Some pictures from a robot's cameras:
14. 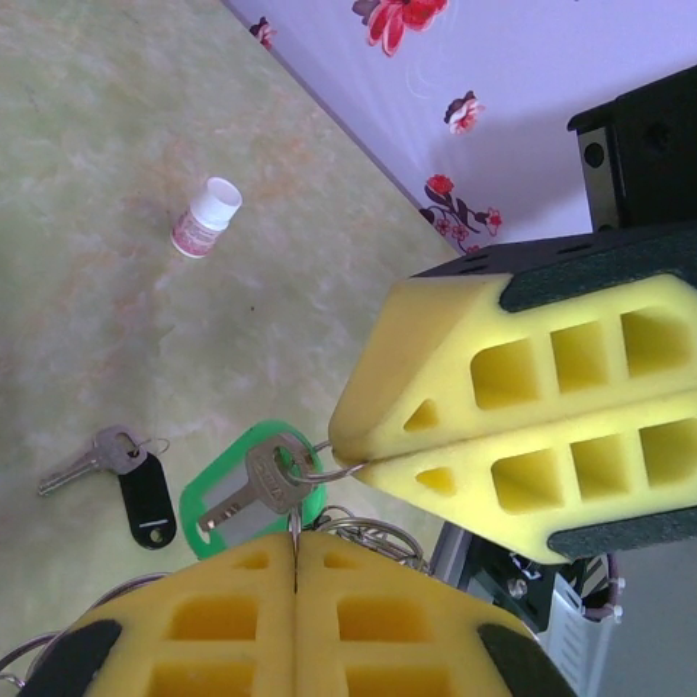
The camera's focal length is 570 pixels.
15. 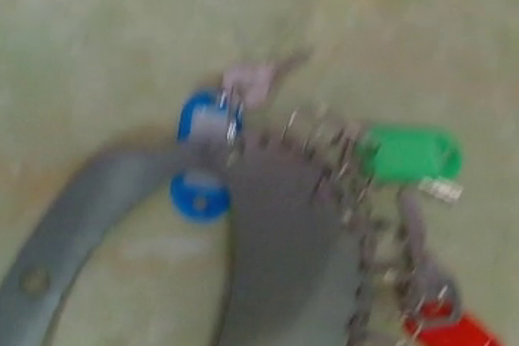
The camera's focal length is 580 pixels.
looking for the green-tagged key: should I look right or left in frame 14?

left

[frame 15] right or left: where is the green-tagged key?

right

